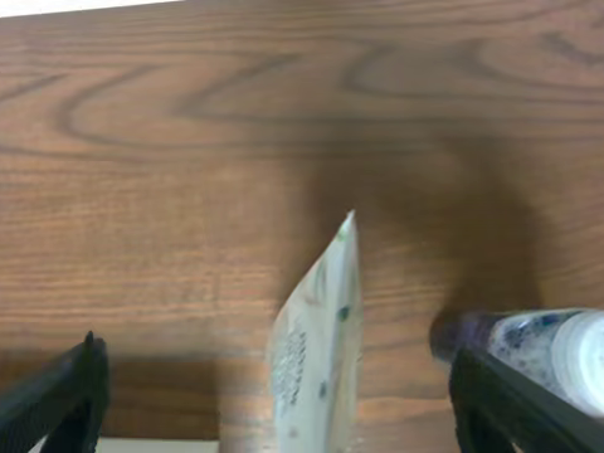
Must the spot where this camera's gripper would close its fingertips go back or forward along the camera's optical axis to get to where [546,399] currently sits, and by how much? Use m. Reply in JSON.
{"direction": "back", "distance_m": 0.025}

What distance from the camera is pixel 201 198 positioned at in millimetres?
308

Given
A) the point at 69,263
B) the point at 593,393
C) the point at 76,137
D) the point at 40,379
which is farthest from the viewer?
the point at 76,137

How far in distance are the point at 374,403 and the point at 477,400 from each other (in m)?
0.210

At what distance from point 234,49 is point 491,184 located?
231mm

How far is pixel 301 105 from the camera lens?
0.326 meters

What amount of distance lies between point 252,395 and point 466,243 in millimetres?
187

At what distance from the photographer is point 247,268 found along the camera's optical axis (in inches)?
11.70

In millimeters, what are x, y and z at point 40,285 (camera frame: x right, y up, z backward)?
(-194, -44, -292)

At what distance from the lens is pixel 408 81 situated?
1.088 ft

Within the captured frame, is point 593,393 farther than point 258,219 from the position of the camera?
No

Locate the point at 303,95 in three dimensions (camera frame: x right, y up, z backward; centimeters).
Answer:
(0.1, 10.6, -32.8)

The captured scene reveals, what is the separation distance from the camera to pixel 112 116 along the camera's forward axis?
32.2cm

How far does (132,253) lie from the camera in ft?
0.978

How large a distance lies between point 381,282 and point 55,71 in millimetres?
317

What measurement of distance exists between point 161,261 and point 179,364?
0.075 m

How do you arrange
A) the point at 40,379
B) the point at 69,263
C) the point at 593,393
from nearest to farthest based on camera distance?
1. the point at 40,379
2. the point at 593,393
3. the point at 69,263

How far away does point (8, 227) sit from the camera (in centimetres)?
30.1

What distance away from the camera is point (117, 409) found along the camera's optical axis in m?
0.274

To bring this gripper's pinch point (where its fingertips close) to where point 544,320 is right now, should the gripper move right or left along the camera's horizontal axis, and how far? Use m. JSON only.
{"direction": "right", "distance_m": 0.115}

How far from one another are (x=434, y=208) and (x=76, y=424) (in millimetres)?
275

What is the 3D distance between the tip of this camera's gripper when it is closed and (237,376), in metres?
0.202

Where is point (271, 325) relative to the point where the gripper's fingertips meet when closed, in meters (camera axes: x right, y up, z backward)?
(-0.016, -0.035, -0.193)

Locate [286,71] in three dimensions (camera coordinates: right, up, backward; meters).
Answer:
(-0.013, 0.127, -0.332)

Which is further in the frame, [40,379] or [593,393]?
[593,393]

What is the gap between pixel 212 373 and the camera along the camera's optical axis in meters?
0.281

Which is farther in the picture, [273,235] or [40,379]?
[273,235]
